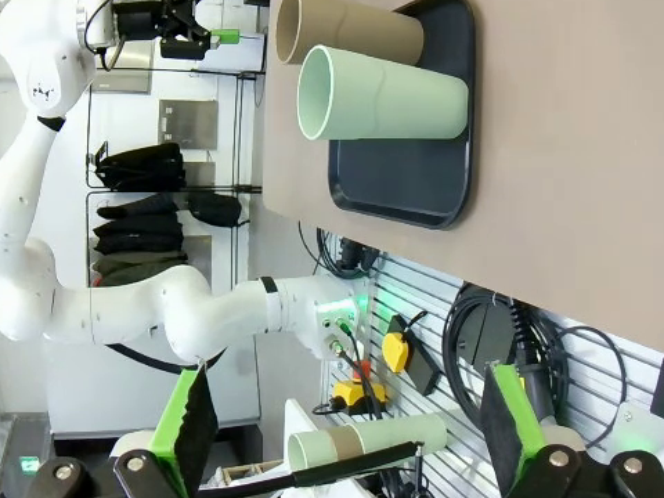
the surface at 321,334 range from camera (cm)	100.7
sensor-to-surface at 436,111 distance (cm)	46.1
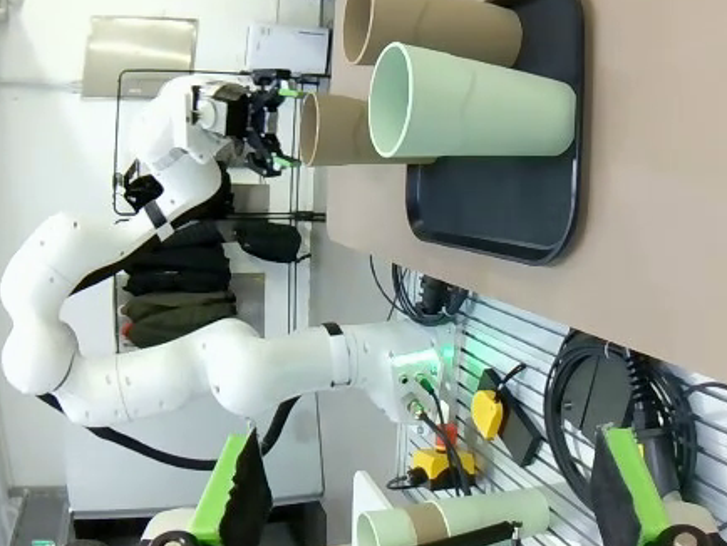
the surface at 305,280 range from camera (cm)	453.6
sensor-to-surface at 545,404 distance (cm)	72.3
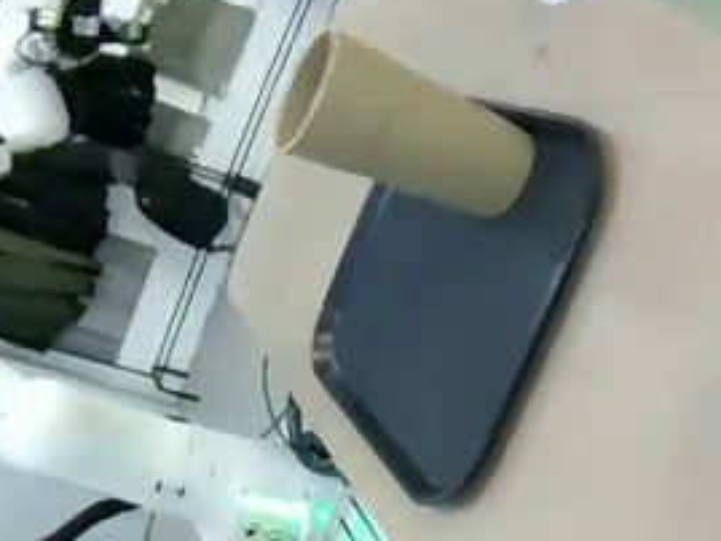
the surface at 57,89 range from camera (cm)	129.4
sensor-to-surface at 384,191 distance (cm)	84.9
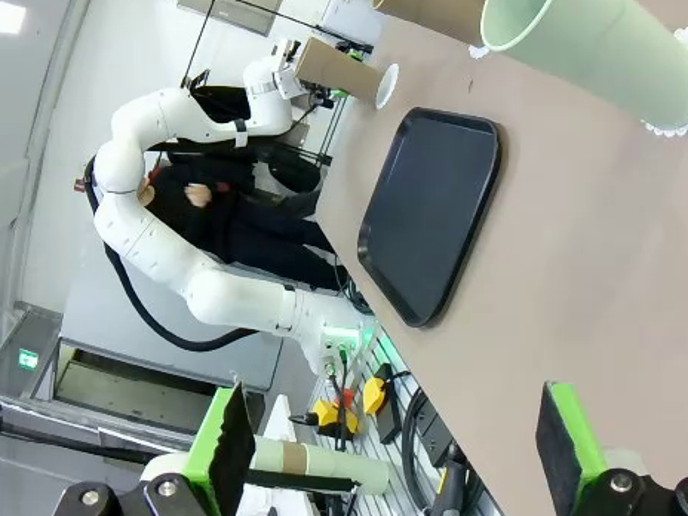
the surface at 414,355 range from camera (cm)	64.2
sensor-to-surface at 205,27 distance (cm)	395.2
